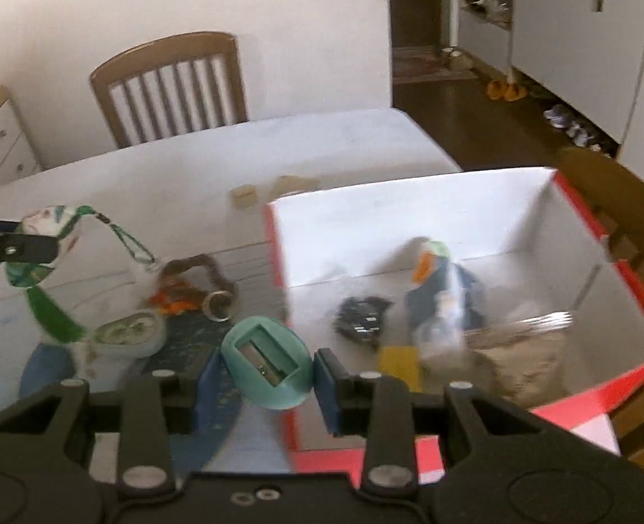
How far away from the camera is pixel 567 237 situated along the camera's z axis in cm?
34.3

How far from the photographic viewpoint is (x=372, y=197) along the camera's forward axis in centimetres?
34.8

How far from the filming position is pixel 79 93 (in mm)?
1086

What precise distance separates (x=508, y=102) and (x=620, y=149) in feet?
2.816

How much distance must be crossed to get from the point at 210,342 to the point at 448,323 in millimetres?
212

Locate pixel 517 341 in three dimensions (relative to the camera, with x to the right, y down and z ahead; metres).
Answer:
(0.149, 0.059, 0.287)

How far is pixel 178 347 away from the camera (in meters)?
0.366

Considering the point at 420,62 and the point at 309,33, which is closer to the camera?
the point at 309,33

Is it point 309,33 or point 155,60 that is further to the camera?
point 309,33

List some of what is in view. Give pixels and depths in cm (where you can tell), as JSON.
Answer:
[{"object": "table", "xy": [166, 169], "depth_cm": 57.5}, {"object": "bracelet", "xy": [194, 281]}, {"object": "charm", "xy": [60, 224], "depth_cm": 23.9}, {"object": "teal egg-shaped pencil sharpener", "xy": [266, 362], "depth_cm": 13.7}]

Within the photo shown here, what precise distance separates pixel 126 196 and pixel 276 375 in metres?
0.494

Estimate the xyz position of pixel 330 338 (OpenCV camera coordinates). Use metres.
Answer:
(0.008, 0.068, 0.365)

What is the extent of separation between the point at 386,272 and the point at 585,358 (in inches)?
8.61

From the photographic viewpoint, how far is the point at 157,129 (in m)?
1.204

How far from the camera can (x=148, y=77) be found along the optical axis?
1.099 metres

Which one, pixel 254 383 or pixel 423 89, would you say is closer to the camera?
pixel 254 383

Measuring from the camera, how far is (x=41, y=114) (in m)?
1.079

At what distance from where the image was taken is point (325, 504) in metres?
0.052
